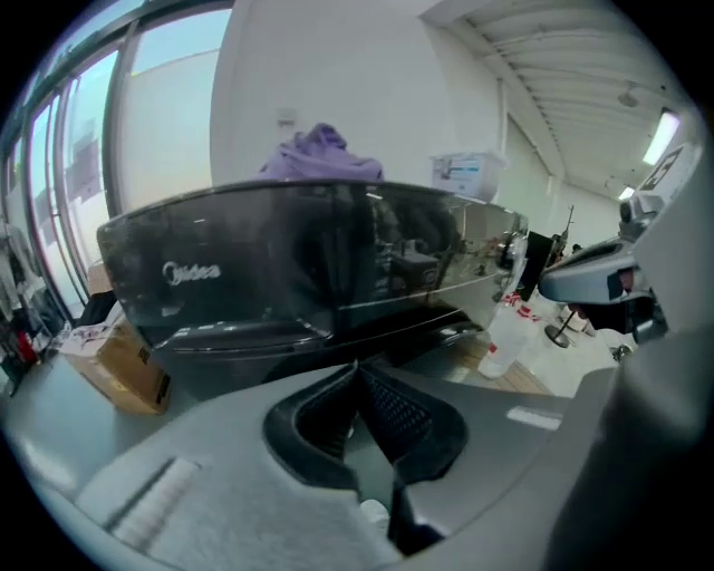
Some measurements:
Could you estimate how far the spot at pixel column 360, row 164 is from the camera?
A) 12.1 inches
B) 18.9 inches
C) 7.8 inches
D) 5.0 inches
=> C
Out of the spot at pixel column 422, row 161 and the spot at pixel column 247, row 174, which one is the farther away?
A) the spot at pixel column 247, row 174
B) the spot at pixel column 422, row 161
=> B
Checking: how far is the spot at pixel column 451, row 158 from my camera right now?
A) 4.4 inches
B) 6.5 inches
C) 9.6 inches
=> C
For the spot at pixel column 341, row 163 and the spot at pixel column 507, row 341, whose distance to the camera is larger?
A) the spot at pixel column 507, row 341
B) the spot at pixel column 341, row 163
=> A
